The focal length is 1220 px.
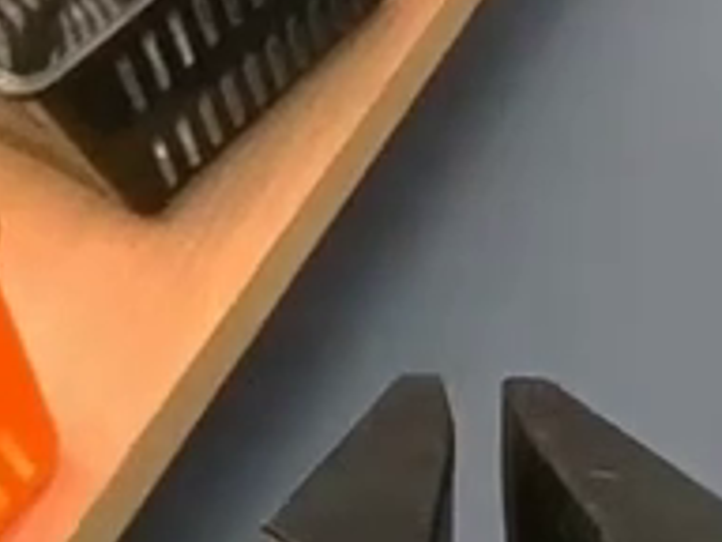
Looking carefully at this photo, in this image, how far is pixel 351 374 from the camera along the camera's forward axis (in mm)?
290

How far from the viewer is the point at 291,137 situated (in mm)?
278

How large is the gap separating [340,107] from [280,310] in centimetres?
5.8

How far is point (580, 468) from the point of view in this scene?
3.35 inches

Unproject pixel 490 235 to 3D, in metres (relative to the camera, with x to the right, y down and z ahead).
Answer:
(0.033, -0.009, 0.306)

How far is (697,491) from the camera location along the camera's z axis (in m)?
0.081

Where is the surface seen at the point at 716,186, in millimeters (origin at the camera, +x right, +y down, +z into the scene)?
(87, -21, 296)

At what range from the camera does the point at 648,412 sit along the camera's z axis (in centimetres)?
26.0

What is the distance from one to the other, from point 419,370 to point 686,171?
0.084 meters

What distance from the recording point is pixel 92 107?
244 mm

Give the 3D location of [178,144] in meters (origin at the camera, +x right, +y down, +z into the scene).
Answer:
(-0.040, -0.028, 0.266)

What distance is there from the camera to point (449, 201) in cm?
31.8

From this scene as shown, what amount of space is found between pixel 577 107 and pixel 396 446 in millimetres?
253

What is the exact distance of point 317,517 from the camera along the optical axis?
7.7 centimetres

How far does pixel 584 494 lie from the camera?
8.1 cm
